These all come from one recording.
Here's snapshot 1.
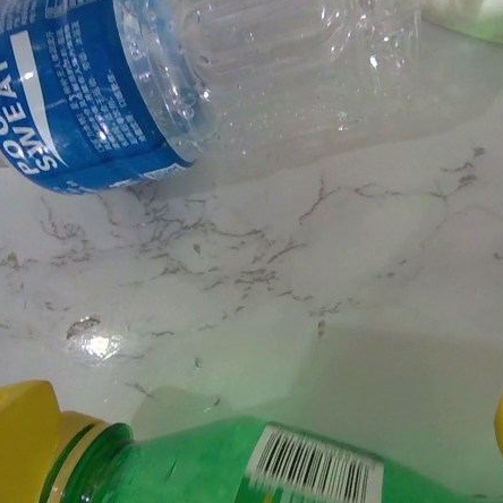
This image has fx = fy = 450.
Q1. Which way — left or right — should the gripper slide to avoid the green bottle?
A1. right

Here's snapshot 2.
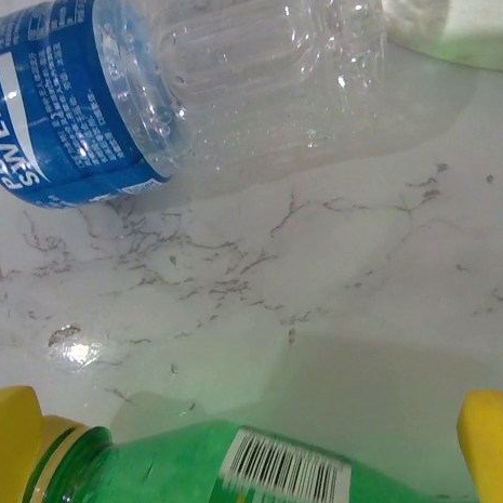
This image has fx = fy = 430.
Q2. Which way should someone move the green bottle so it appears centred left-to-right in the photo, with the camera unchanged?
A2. right

